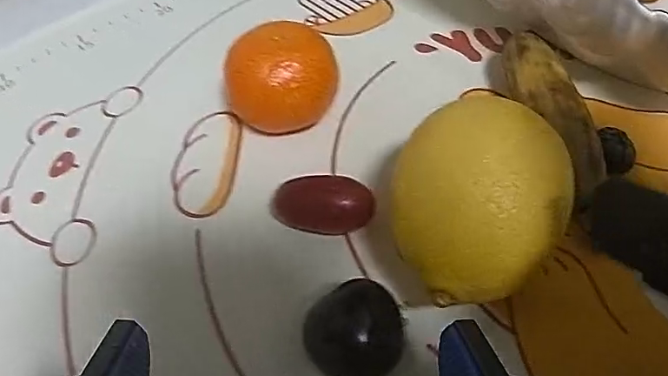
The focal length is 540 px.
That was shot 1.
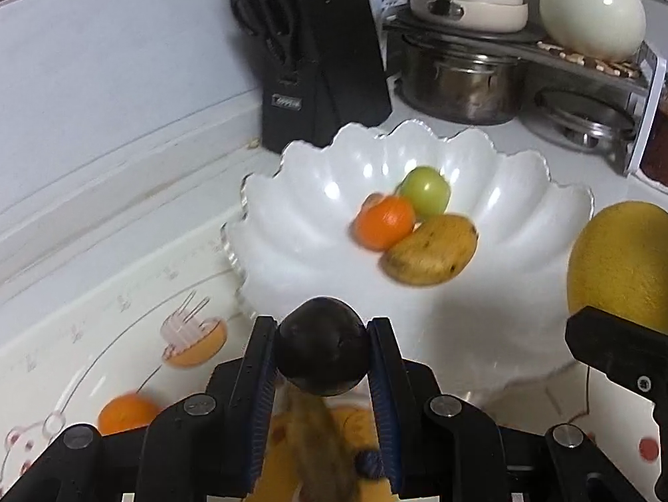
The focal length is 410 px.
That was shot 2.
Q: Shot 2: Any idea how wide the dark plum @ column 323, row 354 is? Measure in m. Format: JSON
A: {"result_m": 0.028}
